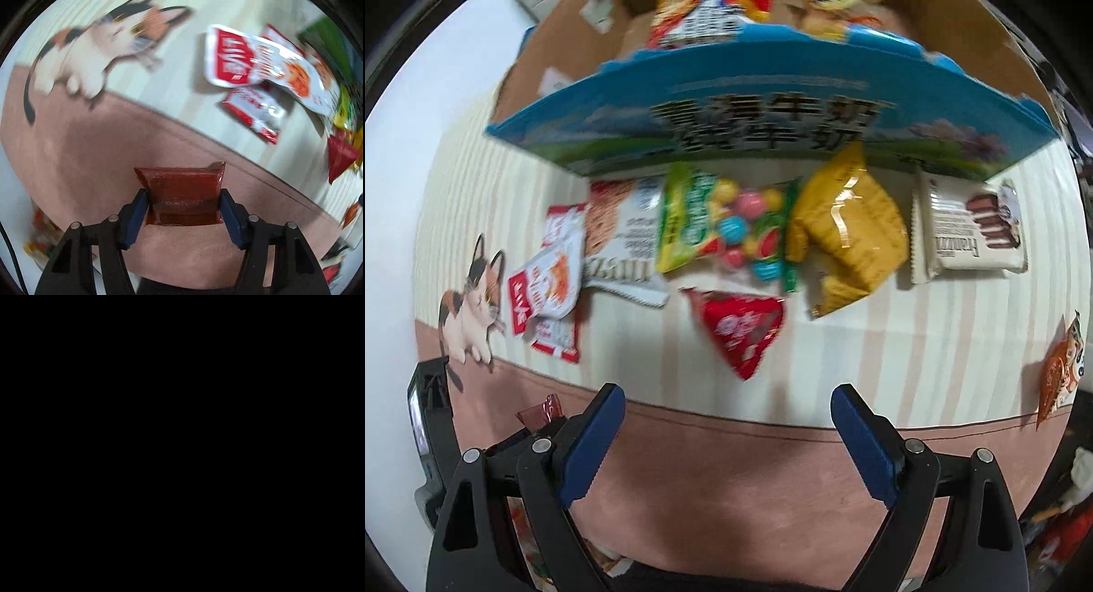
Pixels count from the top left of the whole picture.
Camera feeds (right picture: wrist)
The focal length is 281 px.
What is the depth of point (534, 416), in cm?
23.8
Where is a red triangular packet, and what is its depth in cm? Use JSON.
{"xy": [743, 330], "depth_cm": 16.2}
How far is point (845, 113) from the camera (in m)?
0.10
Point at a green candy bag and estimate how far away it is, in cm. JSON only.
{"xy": [725, 228], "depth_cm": 16.1}
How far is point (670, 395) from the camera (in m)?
0.21
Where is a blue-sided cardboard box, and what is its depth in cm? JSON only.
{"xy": [774, 123], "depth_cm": 12.8}
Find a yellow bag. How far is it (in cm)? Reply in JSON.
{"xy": [848, 233], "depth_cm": 13.1}
